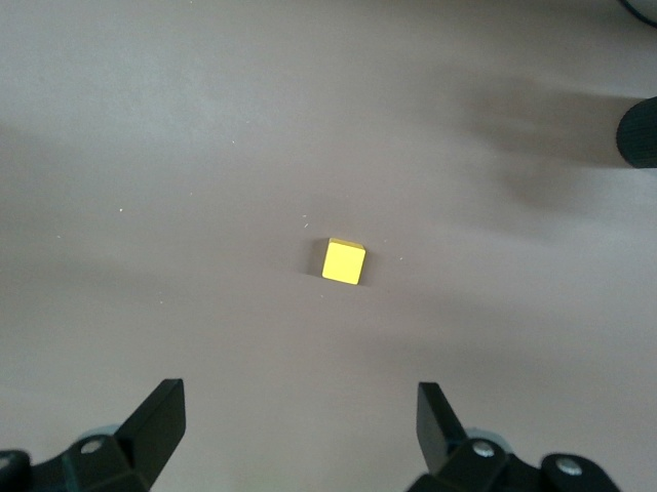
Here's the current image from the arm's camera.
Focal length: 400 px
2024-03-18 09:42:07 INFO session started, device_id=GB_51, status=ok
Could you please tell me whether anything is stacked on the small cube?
No, nothing is on it
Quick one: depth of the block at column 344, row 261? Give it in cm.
That's 53.7 centimeters.
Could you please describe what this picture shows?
A small yellow block sits on a plain grey surface, with two black gripper fingers at the bottom edge and part of a dark rounded object at the right.
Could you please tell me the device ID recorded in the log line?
GB_51
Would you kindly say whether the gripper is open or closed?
It is open
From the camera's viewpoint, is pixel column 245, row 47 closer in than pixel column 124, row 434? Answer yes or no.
No.
